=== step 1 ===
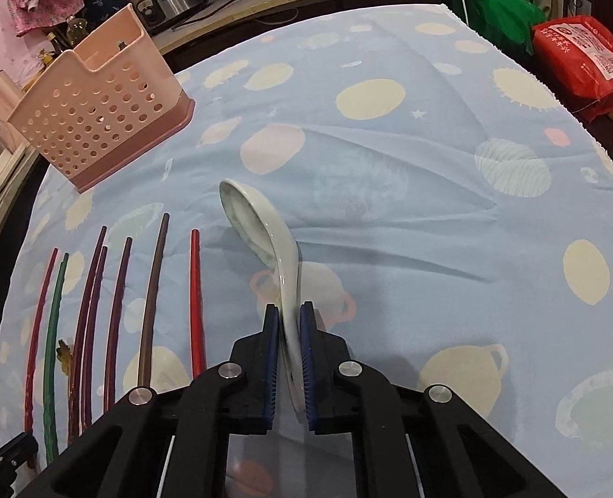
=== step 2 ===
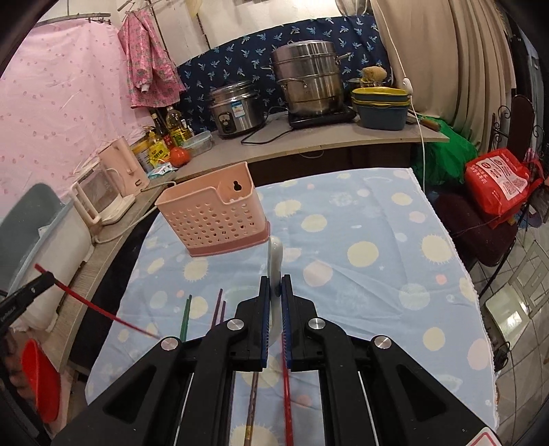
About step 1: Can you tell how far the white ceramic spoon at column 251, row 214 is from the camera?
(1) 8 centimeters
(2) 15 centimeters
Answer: (2) 15 centimeters
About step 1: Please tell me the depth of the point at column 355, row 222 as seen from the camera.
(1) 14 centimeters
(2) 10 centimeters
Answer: (1) 14 centimeters
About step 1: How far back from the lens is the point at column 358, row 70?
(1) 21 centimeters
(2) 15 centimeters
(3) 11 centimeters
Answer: (1) 21 centimeters
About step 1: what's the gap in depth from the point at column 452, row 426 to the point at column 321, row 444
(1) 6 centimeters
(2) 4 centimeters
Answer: (2) 4 centimeters
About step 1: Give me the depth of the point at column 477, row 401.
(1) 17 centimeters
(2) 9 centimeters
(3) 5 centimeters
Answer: (2) 9 centimeters
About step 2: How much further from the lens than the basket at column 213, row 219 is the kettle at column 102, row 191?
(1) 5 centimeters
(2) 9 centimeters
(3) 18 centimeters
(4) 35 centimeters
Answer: (3) 18 centimeters
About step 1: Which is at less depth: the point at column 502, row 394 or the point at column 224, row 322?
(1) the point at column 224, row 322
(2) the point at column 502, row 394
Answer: (2) the point at column 502, row 394
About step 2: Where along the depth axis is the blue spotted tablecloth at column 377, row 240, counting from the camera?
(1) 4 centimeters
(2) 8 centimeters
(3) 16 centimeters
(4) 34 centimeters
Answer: (4) 34 centimeters
